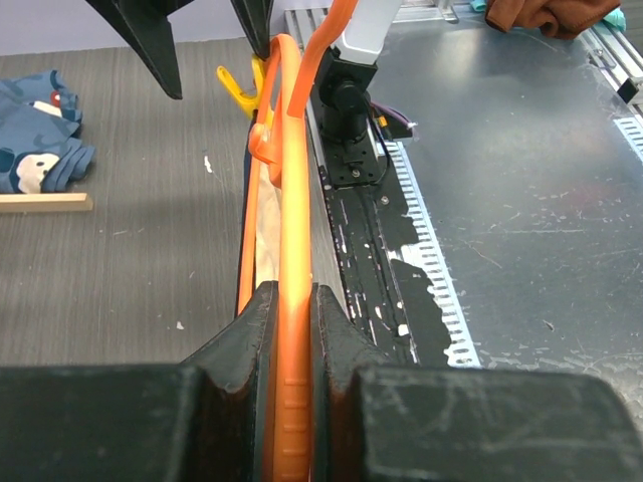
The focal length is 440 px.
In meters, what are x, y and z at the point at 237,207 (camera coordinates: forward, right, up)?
(0.567, -0.111, 0.044)

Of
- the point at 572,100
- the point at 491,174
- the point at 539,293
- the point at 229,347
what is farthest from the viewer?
the point at 572,100

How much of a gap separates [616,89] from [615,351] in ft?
1.510

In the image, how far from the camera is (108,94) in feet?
2.163

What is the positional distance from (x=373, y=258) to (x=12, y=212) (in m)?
0.469

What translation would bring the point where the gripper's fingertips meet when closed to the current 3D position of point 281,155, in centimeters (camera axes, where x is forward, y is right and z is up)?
(1.8, -0.4, 5.2)

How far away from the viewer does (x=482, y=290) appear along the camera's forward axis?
0.526 meters

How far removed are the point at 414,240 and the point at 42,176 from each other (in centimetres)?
48.0

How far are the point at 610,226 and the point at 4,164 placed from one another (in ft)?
2.606

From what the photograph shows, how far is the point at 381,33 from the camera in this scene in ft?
1.579

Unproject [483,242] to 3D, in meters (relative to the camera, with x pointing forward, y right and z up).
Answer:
(0.560, 0.204, -0.002)

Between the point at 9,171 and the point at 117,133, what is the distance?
15.0 cm

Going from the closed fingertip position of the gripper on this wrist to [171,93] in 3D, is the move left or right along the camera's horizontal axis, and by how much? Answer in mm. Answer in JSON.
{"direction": "left", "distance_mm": 103}

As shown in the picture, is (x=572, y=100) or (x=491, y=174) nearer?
(x=491, y=174)

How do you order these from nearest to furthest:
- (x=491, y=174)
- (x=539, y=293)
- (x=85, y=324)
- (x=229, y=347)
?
1. (x=229, y=347)
2. (x=85, y=324)
3. (x=539, y=293)
4. (x=491, y=174)

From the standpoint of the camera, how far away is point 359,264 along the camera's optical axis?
536 mm

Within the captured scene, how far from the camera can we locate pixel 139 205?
559 mm

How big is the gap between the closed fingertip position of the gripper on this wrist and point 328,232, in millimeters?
410

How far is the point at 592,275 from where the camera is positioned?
546 millimetres

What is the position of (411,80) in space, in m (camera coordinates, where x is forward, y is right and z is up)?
(0.713, 0.144, 0.259)

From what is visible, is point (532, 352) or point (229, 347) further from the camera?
point (532, 352)

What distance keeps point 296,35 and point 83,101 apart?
371 mm

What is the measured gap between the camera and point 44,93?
24.28 inches

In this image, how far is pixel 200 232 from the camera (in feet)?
1.787

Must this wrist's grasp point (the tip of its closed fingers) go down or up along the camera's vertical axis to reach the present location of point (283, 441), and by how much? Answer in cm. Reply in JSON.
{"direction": "down", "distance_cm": 2.9}

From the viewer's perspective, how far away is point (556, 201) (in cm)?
60.1

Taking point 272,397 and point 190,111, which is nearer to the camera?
point 272,397
